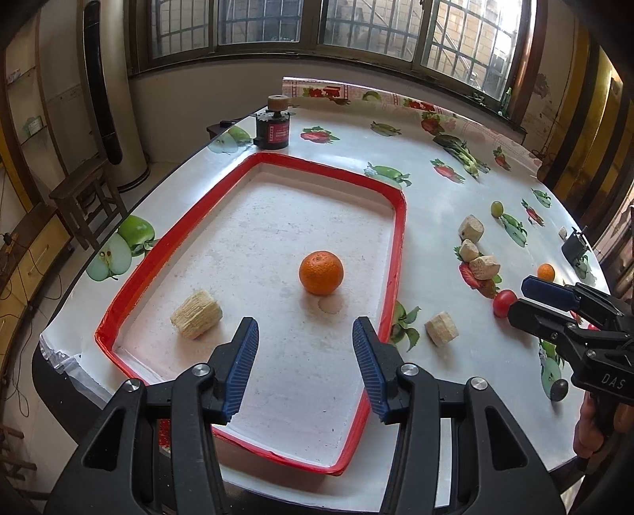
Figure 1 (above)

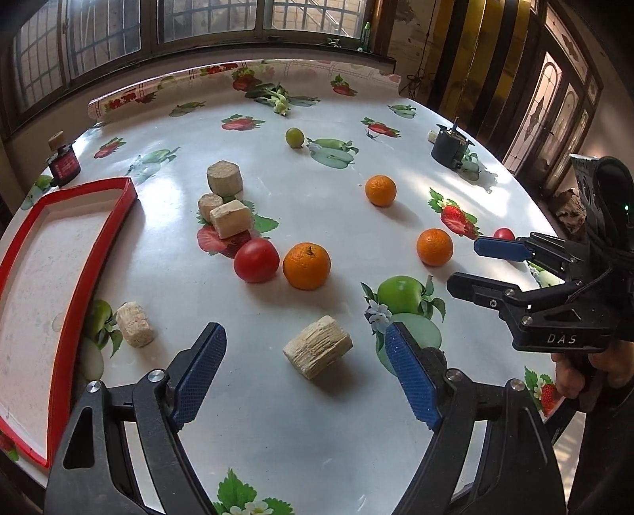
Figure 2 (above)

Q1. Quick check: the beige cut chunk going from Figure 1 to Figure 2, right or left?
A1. right

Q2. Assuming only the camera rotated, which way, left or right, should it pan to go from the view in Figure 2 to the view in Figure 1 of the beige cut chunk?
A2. right

